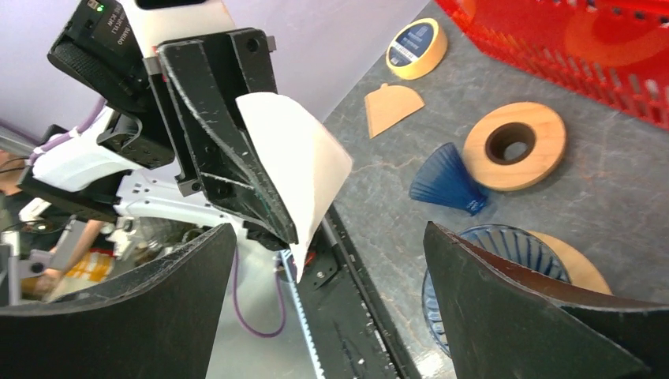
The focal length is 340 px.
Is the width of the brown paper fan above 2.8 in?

yes

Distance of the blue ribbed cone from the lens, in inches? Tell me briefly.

17.3 in.

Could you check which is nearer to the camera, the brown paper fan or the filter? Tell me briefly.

Going with the filter.

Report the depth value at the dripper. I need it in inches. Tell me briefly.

Roughly 9.5 in.

